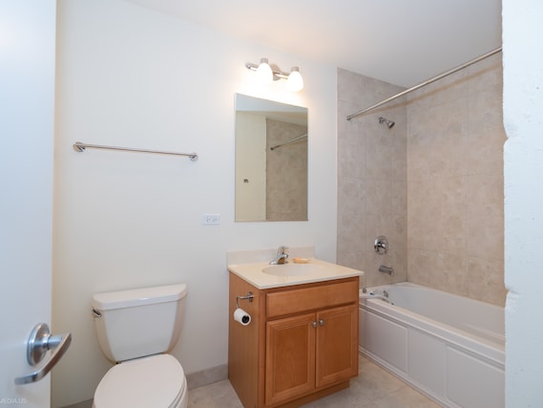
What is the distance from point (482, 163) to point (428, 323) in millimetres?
1455

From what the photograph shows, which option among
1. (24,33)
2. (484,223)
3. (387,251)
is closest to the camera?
(24,33)

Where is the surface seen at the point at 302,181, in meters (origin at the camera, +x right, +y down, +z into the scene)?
(0.27, -0.20, 2.33)

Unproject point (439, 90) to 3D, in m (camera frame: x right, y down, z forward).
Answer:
(1.67, -1.13, 2.58)

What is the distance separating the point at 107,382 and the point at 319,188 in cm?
190

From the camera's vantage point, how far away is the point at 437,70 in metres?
2.48

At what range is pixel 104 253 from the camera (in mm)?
1683

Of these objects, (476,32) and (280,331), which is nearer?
(280,331)

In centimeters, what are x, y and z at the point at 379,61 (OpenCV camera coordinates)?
(97, -128, 236)

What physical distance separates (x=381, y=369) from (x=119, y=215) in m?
2.25

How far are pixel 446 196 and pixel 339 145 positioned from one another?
1.15 metres

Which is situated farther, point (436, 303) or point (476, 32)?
point (436, 303)

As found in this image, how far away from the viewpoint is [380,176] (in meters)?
2.70

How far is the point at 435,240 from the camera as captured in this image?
260 cm

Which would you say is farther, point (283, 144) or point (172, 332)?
point (283, 144)

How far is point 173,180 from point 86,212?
1.74 feet

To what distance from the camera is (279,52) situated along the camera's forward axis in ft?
7.30

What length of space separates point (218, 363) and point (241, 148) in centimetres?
161

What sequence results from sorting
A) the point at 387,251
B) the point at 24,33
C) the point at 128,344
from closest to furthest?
1. the point at 24,33
2. the point at 128,344
3. the point at 387,251

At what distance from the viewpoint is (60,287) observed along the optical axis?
1585mm

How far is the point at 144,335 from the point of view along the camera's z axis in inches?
60.6

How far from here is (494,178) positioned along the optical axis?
7.04 ft

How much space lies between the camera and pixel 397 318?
201cm
